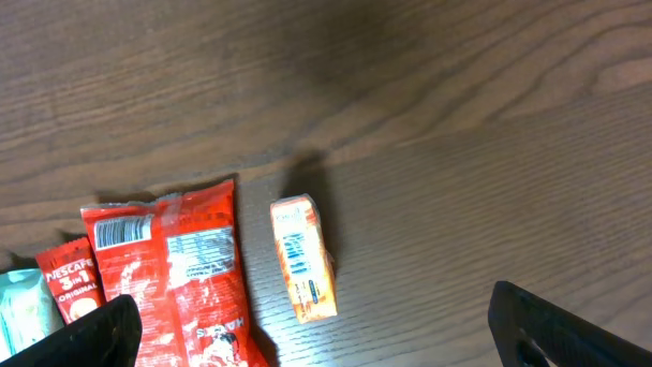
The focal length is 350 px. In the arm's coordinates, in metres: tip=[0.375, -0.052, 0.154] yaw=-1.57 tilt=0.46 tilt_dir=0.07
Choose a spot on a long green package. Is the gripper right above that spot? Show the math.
Long green package: at (31, 317)
Going straight down, the gripper lands at: (313, 256)
Offset right in the picture ~ -0.197 m
Offset up in the picture ~ -0.049 m
Picture right, in the arm's axes = (cos(yaw), sin(yaw)) = (cos(-1.57), sin(-1.57)) = (0.001, -1.000)
Picture up, in the arm's axes = (-sin(yaw), cos(yaw)) = (1.000, 0.001)
Move = offset right * picture right + offset up * picture up = -0.197 * (0.001, -1.000) + (-0.049) * (1.000, 0.001) = (-0.049, 0.197) m
Goal = tip + move = (0.375, -0.052) + (-0.049, 0.197) = (0.326, 0.145) m
Length of the move = sqrt((-0.049)**2 + 0.197**2) = 0.203 m
Lined up (within 0.02 m)? 0.203 >= 0.02, so no
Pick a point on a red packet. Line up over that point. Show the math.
Red packet: at (67, 263)
Going straight down, the gripper lands at: (313, 256)
Offset right in the picture ~ -0.178 m
Offset up in the picture ~ -0.013 m
Picture right, in the arm's axes = (cos(yaw), sin(yaw)) = (cos(-1.57), sin(-1.57)) = (0.001, -1.000)
Picture up, in the arm's axes = (-sin(yaw), cos(yaw)) = (1.000, 0.001)
Move = offset right * picture right + offset up * picture up = -0.178 * (0.001, -1.000) + (-0.013) * (1.000, 0.001) = (-0.013, 0.178) m
Goal = tip + move = (0.375, -0.052) + (-0.013, 0.178) = (0.362, 0.126) m
Length of the move = sqrt((-0.013)**2 + 0.178**2) = 0.178 m
Lined up before the move (within 0.02 m)? 0.178 >= 0.02, so no
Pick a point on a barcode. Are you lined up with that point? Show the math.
Barcode: at (119, 231)
Going straight down, the gripper lands at: (313, 256)
Offset right in the picture ~ -0.133 m
Offset up in the picture ~ 0.012 m
Picture right, in the arm's axes = (cos(yaw), sin(yaw)) = (cos(-1.57), sin(-1.57)) = (0.001, -1.000)
Picture up, in the arm's axes = (-sin(yaw), cos(yaw)) = (1.000, 0.001)
Move = offset right * picture right + offset up * picture up = -0.133 * (0.001, -1.000) + 0.012 * (1.000, 0.001) = (0.012, 0.133) m
Goal = tip + move = (0.375, -0.052) + (0.012, 0.133) = (0.387, 0.081) m
Length of the move = sqrt(0.012**2 + 0.133**2) = 0.134 m
Lined up (within 0.02 m)? 0.134 >= 0.02, so no
